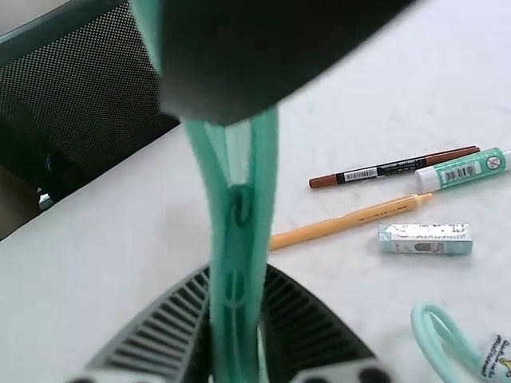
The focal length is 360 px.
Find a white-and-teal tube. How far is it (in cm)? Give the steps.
Pixel: (461, 169)
Edge pixels: (459, 158), (466, 182)
Size in pixels = √((466 − 459)² + (182 − 158)²) = 25 px
True size ≈ 1.9 cm
Distance = focal length × true size / size in pixels = 360 × 1.9 / 25 = 27.4 cm
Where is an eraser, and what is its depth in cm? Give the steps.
Pixel: (424, 238)
Edge pixels: (425, 223), (425, 253)
Size in pixels = 253 − 223 = 30 px
True size ≈ 2.0 cm
Distance = focal length × true size / size in pixels = 360 × 2.0 / 30 = 24.0 cm
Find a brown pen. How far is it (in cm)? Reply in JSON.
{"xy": [396, 167], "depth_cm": 30.6}
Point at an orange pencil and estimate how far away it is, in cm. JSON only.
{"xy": [351, 219], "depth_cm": 29.0}
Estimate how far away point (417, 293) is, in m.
0.233
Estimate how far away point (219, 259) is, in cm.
9.7
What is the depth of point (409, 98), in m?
0.377
